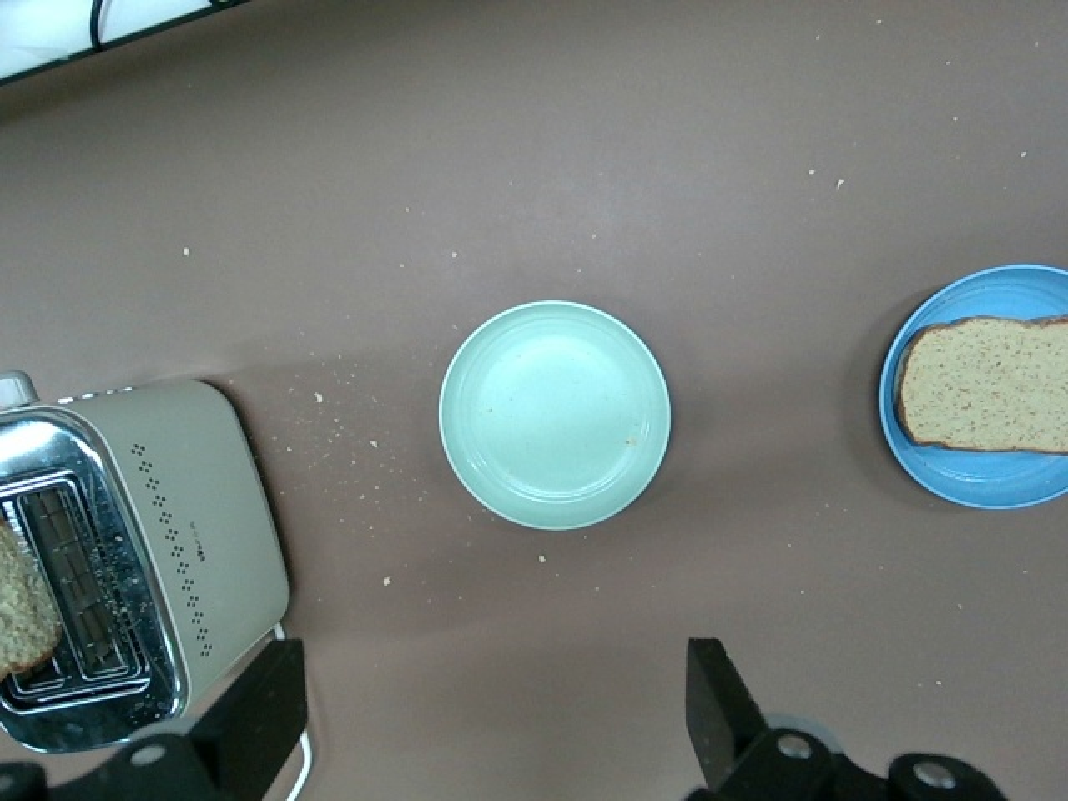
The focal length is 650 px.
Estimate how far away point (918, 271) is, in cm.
52.2
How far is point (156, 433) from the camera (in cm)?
47.6
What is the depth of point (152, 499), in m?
0.45
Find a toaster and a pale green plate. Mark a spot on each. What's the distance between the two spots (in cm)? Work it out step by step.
Toaster: pixel (130, 491), depth: about 43.7 cm
Pale green plate: pixel (554, 413), depth: about 56.4 cm
Difference across the image: about 29.6 cm
Depth difference = 56.4 - 43.7 = 12.7 cm
Straight-line distance = sqrt(difference across the image^2 + depth difference^2) = sqrt(29.6^2 + 12.7^2) = 32.2 cm
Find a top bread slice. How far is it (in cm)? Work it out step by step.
Pixel: (985, 379)
Edges: (982, 317), (982, 449)
Size in pixels = 449 - 317 = 132 px
Physical size: about 10.6 cm
Distance = focal length * physical size / size in pixels = 650 * 10.6 / 132 = 52.2 cm
